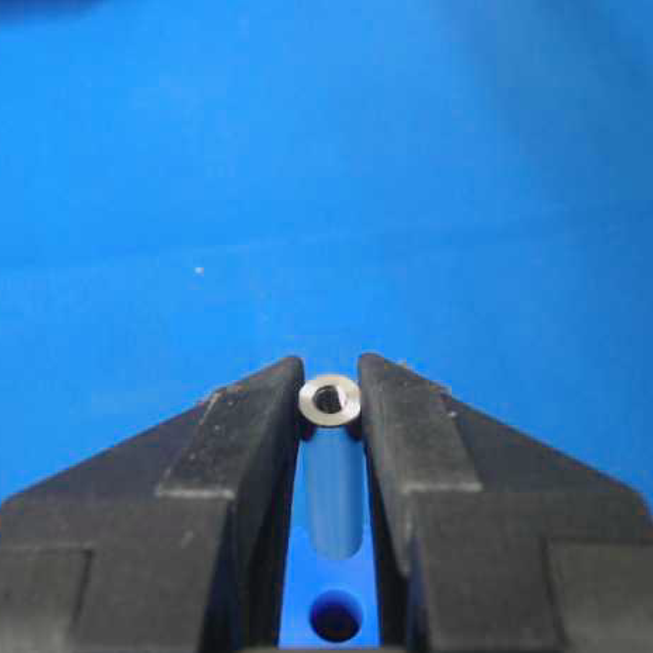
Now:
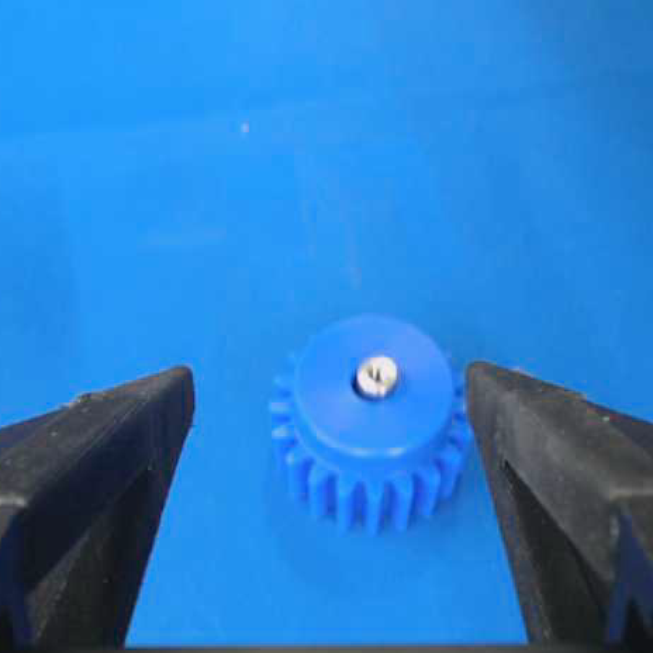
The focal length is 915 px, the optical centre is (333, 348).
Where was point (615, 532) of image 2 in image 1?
on the gripper
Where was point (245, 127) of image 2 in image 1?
[199, 272]
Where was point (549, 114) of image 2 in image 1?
[535, 261]
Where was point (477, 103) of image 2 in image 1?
[456, 247]
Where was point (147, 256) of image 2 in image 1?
[82, 429]
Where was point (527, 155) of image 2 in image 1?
[511, 309]
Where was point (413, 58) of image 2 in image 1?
[384, 194]
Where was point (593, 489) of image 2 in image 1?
on the gripper
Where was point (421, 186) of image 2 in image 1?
[394, 344]
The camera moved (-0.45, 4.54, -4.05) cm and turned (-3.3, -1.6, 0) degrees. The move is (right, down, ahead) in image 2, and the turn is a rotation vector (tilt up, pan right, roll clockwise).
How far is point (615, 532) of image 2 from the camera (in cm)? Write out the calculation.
Match in image 1: it moves with the camera, so can't triangulate
Estimated depth ≈ 9.1 cm
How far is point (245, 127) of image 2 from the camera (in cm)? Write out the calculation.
Match in image 1: (199, 272)
Lens distortion: small
With the camera's turn undone = (199, 272) rotated by (3.3, 1.6, 0) degrees = (224, 219)
Disparity in y = 219 − 127 = 92 px
Pixels from centre = 219 − 348 = -129 px
Depth = (focal length × move down − pixels from centre × move ahead) / disparity = (915 × 4.54 − (-129) × (-4.05)) / 92 = (4154.1 − 522.45) / 92 = 3631.65 / 92 = 39.5 cm
